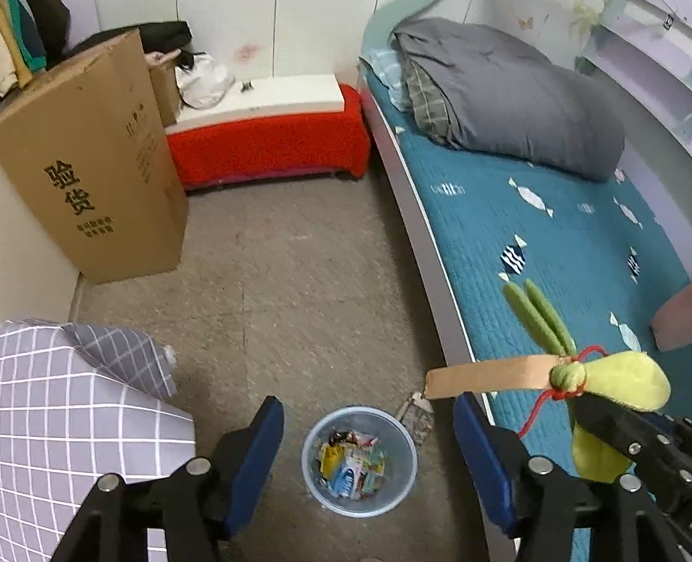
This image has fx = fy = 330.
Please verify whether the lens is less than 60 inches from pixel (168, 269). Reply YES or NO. YES
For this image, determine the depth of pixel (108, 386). Maybe 24.7 centimetres.
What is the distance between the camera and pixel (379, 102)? Close to 109.8 centimetres.
